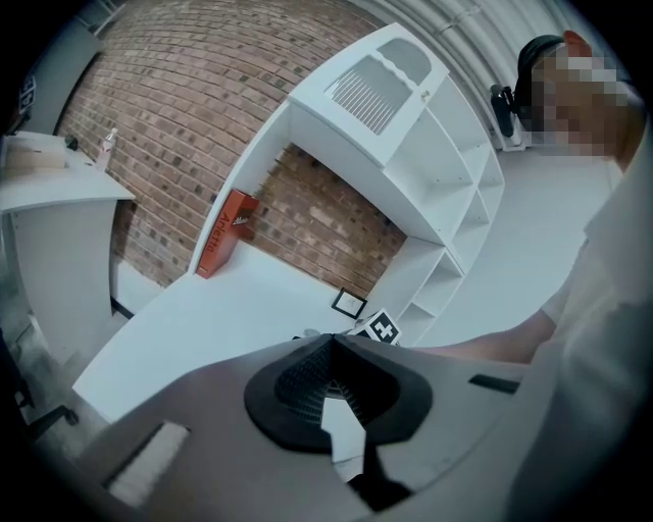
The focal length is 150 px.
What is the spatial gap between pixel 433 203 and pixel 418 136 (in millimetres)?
323

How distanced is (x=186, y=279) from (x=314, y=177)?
23.47 inches

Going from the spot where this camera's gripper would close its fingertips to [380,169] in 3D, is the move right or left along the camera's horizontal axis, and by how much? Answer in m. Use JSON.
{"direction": "right", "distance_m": 0.128}

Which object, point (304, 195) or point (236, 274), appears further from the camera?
point (304, 195)

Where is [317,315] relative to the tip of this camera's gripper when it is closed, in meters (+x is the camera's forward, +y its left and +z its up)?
(0.467, 0.056, -0.165)

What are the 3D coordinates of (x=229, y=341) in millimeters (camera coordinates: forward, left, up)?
(255, 201, -163)

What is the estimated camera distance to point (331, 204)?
0.68 metres

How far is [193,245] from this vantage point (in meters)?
0.56

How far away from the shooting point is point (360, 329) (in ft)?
0.84

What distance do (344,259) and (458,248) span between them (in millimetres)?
651

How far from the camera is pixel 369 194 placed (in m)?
0.58

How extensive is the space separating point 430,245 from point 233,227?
73.8 centimetres

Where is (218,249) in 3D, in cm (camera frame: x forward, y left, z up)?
(35.1, 28.9, 2.6)

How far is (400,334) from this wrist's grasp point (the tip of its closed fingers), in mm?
222

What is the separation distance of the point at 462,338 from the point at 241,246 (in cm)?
129.4

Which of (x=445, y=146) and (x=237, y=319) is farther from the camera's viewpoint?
(x=445, y=146)

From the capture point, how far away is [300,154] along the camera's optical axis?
1.897 ft

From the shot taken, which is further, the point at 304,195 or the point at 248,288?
the point at 304,195

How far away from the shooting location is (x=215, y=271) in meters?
0.42

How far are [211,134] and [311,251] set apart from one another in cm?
70.0

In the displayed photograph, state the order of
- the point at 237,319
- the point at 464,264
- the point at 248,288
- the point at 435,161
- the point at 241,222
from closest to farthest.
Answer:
the point at 237,319 → the point at 241,222 → the point at 248,288 → the point at 435,161 → the point at 464,264

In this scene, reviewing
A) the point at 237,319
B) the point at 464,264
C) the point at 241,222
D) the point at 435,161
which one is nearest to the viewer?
the point at 237,319

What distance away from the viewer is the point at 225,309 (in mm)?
322

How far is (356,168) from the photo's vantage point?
0.45 m

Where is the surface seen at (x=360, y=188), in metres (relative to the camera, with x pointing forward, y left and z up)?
(0.575, -0.121, 0.283)

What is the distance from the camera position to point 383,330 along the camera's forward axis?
0.26 meters

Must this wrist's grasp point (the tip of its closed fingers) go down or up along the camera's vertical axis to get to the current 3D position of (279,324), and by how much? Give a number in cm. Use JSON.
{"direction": "down", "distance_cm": 12.7}
